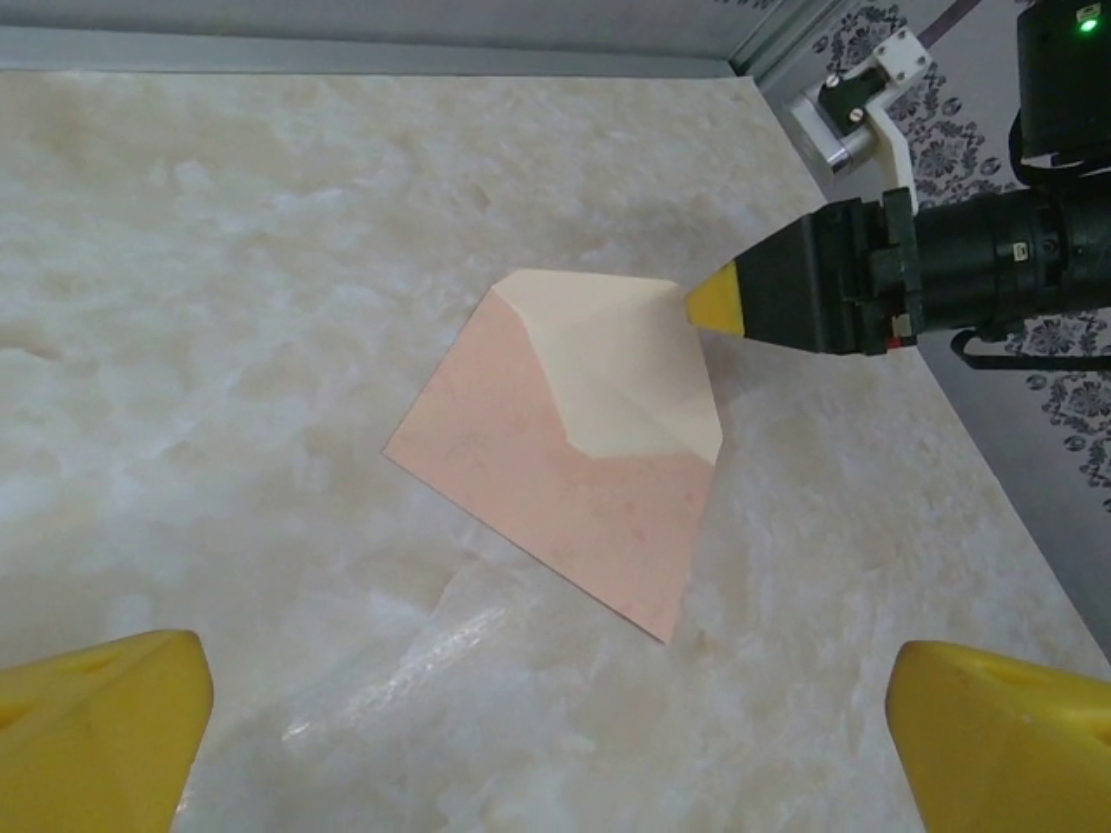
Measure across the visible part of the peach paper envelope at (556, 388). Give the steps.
Real span: about 16.1 cm
Edge pixels: (463, 328), (709, 489)
Span in pixels = sqrt((709 - 463)^2 + (489 - 328)^2) = 294 px
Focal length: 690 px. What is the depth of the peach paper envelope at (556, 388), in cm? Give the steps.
Depth = focal length * real span / span in pixels = 690 * 16.1 / 294 = 37.8 cm
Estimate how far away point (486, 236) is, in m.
0.36
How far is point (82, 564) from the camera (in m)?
0.22
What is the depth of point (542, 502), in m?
0.32
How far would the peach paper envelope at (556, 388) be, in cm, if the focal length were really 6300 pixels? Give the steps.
Depth = focal length * real span / span in pixels = 6300 * 16.1 / 294 = 345.0 cm
